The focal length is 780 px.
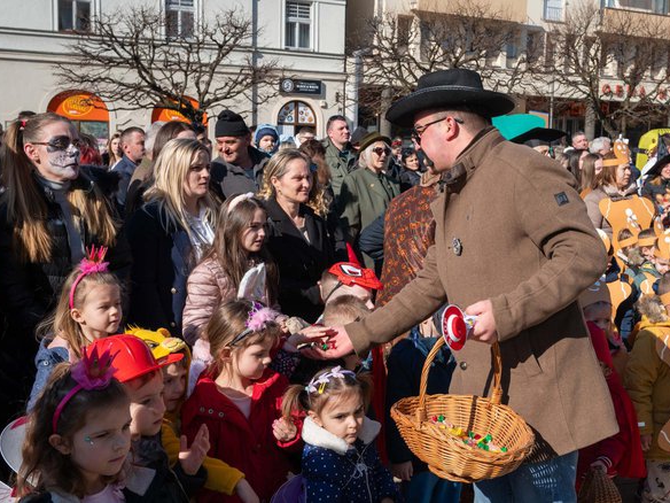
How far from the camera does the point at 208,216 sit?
194 inches

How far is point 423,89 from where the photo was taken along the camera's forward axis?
2.97 meters

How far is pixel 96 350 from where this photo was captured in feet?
9.51

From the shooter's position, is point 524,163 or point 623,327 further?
point 623,327

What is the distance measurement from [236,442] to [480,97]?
6.27 feet

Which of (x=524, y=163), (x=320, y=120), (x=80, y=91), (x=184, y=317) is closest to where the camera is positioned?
(x=524, y=163)

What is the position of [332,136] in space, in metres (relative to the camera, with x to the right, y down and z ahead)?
(-0.03, -1.30, 8.76)

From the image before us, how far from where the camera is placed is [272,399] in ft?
12.4

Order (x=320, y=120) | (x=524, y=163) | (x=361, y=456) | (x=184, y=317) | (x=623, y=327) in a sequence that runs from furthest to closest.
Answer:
(x=320, y=120) > (x=623, y=327) > (x=184, y=317) > (x=361, y=456) > (x=524, y=163)

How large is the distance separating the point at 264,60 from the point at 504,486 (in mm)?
26638

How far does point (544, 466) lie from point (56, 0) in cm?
2633

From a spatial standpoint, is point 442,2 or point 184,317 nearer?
point 184,317

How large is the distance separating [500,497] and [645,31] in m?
35.3

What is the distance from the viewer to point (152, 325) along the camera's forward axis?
4445 millimetres

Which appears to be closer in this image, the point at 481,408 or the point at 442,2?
the point at 481,408

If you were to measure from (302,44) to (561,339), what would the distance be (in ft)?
91.8

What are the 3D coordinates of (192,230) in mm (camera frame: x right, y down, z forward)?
(-868, -129, 4754)

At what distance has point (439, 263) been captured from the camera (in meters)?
3.12

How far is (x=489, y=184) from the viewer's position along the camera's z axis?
2.79 metres

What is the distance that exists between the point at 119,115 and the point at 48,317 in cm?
2369

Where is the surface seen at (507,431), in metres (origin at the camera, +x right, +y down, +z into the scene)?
(0.62, 0.65, 2.80)

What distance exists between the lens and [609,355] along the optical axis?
14.1ft

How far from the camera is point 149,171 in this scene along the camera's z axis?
6065 mm
